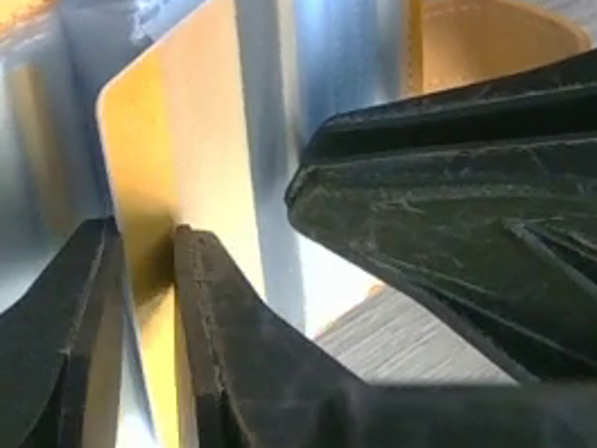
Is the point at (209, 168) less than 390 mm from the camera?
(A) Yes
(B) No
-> (A) Yes
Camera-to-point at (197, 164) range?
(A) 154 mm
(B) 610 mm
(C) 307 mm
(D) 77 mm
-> (A) 154 mm
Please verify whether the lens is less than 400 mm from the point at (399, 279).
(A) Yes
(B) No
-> (A) Yes
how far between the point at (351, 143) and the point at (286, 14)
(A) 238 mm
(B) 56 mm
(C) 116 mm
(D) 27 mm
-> (D) 27 mm
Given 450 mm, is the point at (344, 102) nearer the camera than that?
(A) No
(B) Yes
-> (B) Yes
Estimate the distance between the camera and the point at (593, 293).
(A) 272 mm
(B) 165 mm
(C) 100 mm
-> (B) 165 mm
